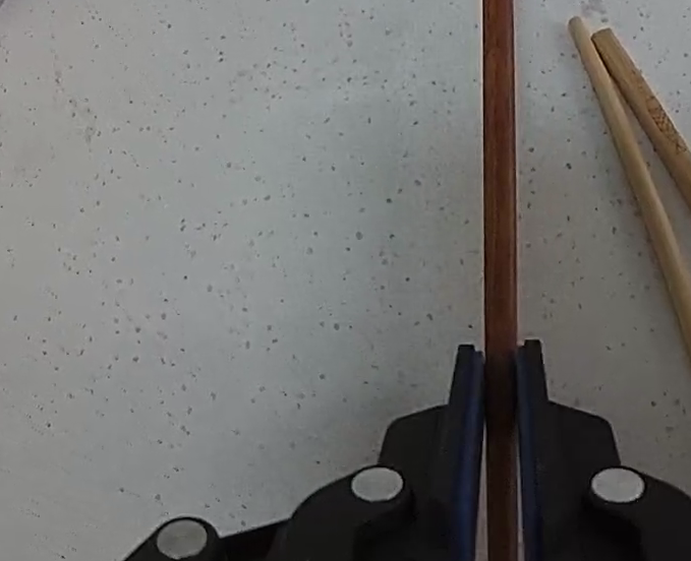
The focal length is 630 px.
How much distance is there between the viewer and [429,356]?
15.4cm

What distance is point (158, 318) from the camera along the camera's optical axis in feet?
0.564

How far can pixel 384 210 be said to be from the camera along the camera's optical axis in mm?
163

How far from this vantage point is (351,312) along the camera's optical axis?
16.0 centimetres

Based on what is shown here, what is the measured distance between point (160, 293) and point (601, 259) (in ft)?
0.395

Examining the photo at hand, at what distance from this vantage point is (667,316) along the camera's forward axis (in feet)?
0.464

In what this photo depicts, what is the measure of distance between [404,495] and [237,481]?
0.298ft

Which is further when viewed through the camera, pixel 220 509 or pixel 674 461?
pixel 220 509

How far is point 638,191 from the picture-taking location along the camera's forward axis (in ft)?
0.483

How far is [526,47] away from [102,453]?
17.0 cm

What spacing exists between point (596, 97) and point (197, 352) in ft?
0.424

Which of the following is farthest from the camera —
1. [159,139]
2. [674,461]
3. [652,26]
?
[159,139]

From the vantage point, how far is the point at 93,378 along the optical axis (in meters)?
0.174

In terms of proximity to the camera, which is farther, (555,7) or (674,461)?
(555,7)

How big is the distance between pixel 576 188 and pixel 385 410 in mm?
75

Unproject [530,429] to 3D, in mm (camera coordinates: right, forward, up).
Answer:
(27, 91, -23)

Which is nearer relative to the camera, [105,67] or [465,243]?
[465,243]

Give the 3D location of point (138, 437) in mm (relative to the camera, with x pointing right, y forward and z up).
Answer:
(-60, 167, -44)

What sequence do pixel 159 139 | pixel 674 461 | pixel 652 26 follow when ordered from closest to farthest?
pixel 674 461 → pixel 652 26 → pixel 159 139

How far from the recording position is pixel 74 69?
0.199 meters

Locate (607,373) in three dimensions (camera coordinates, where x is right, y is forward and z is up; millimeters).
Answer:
(63, 143, -24)

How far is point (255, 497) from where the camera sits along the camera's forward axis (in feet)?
0.514

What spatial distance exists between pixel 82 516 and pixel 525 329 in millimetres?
139
